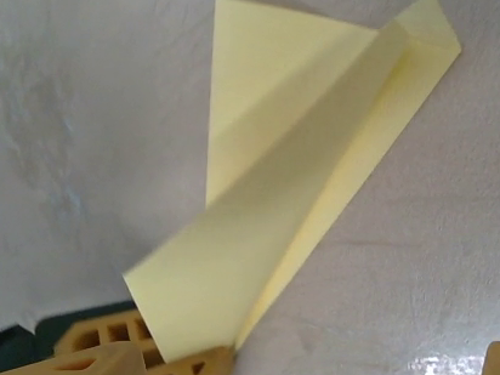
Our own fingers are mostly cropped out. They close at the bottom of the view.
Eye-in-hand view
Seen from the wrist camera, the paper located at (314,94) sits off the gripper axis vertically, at 4 cm up.
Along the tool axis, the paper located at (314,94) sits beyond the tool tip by 7 cm.
